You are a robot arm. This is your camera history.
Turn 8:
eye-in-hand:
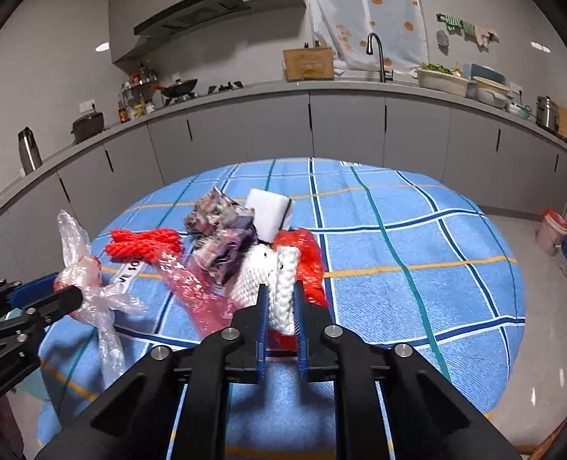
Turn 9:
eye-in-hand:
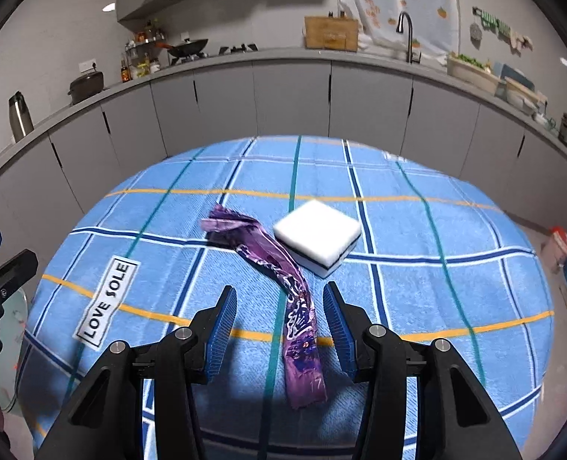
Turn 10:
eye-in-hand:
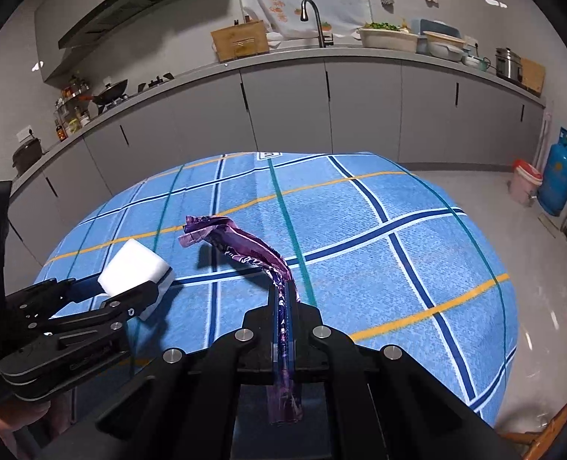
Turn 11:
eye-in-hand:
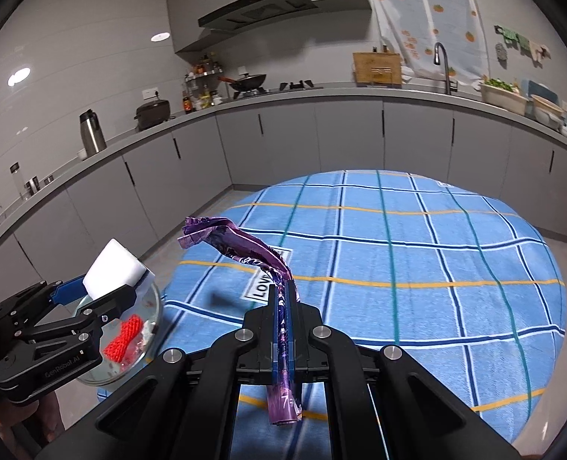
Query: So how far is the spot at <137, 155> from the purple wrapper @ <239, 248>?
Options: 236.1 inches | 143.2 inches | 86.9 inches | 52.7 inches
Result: 52.7 inches
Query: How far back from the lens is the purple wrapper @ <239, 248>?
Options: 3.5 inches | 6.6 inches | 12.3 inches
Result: 6.6 inches
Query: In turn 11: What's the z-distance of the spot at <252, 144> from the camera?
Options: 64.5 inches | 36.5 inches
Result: 64.5 inches
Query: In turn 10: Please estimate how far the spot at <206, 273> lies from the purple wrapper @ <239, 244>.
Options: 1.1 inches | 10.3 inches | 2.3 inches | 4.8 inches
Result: 2.3 inches
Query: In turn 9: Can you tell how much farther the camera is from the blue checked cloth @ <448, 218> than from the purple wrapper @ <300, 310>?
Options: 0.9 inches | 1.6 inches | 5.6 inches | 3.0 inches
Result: 3.0 inches
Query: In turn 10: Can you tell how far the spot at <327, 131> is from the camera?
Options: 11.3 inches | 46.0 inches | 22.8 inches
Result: 46.0 inches
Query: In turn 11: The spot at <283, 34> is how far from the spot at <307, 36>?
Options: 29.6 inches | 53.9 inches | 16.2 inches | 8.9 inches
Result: 8.9 inches
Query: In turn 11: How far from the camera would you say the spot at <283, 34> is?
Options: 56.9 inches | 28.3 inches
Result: 56.9 inches
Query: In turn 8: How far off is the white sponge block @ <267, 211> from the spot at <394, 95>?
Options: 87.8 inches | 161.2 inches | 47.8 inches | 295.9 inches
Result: 47.8 inches
